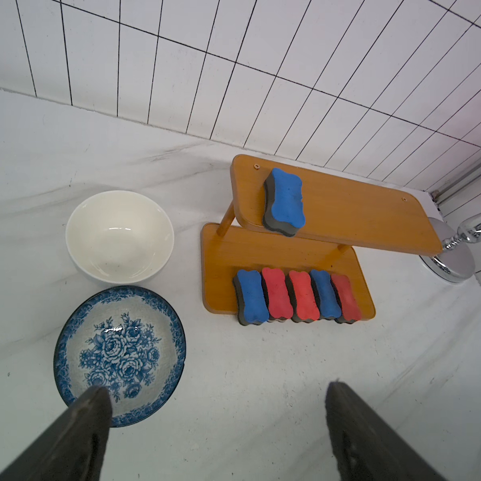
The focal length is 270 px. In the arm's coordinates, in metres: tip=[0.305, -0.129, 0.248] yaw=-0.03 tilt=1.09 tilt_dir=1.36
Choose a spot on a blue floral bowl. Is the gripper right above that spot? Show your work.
Blue floral bowl: pixel (120, 348)
Going straight down, the gripper lands at: (141, 418)
Offset right in the image ≈ -0.025 m
Offset up in the image ≈ 0.063 m
Image right, in the arm's axes = (cos(yaw), sin(yaw)) = (cos(-0.03), sin(-0.03)) = (1.000, -0.030)
Image up, in the arm's axes = (-sin(yaw), cos(yaw)) = (0.030, 1.000)
Move = offset right · image right + offset up · image up = -0.025 · (1.000, -0.030) + 0.063 · (0.030, 1.000) = (-0.023, 0.064) m
Target = tip + move = (0.305, -0.129) + (-0.023, 0.064) = (0.282, -0.065) m
Distance to move = √((-0.023)² + 0.064²) = 0.068 m
Lined up (within 0.02 m)? 0.068 ≥ 0.02, so no
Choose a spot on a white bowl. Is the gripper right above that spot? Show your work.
White bowl: pixel (118, 226)
Going straight down, the gripper lands at: (141, 418)
Offset right in the image ≈ -0.054 m
Offset up in the image ≈ 0.203 m
Image right, in the arm's axes = (cos(yaw), sin(yaw)) = (cos(-0.03), sin(-0.03)) = (1.000, -0.030)
Image up, in the arm's axes = (-sin(yaw), cos(yaw)) = (0.030, 1.000)
Move = offset right · image right + offset up · image up = -0.054 · (1.000, -0.030) + 0.203 · (0.030, 1.000) = (-0.048, 0.205) m
Target = tip + move = (0.305, -0.129) + (-0.048, 0.205) = (0.257, 0.076) m
Distance to move = √((-0.048)² + 0.205²) = 0.211 m
Lined up (within 0.02 m)? 0.211 ≥ 0.02, so no
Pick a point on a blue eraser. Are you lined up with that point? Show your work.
Blue eraser: pixel (329, 306)
Going straight down, the gripper lands at: (141, 418)
Offset right in the image ≈ 0.249 m
Offset up in the image ≈ 0.133 m
Image right, in the arm's axes = (cos(yaw), sin(yaw)) = (cos(-0.03), sin(-0.03)) = (1.000, -0.030)
Image up, in the arm's axes = (-sin(yaw), cos(yaw)) = (0.030, 1.000)
Move = offset right · image right + offset up · image up = 0.249 · (1.000, -0.030) + 0.133 · (0.030, 1.000) = (0.253, 0.126) m
Target = tip + move = (0.305, -0.129) + (0.253, 0.126) = (0.558, -0.003) m
Distance to move = √(0.253² + 0.126²) = 0.283 m
Lined up (within 0.02 m)? 0.283 ≥ 0.02, so no
